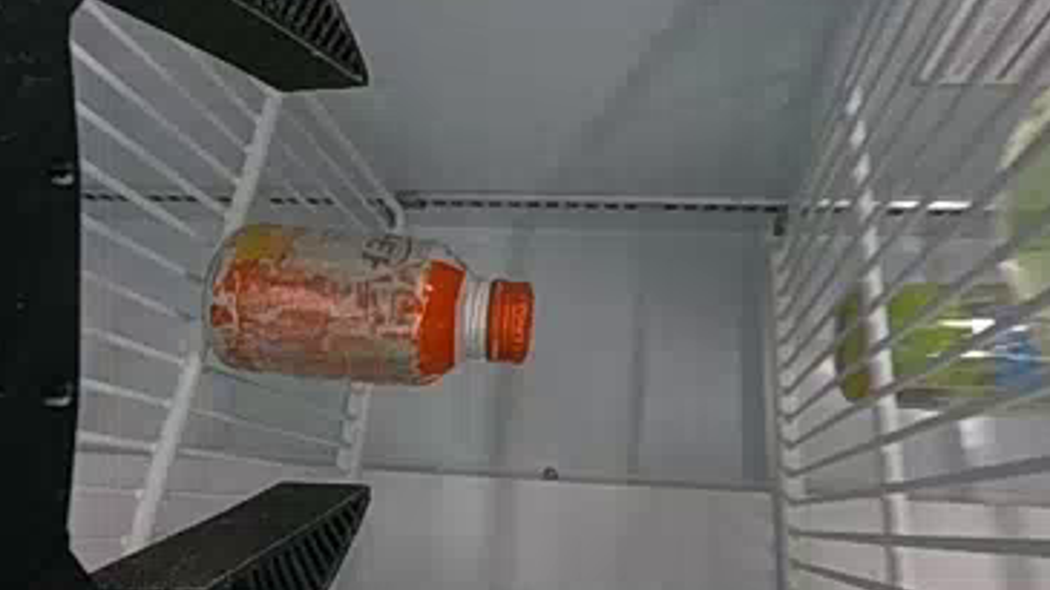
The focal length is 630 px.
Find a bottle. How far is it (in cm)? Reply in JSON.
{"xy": [332, 303], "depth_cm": 24.7}
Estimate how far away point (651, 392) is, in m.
0.439
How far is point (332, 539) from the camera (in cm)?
14.5
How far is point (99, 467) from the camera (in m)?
0.420
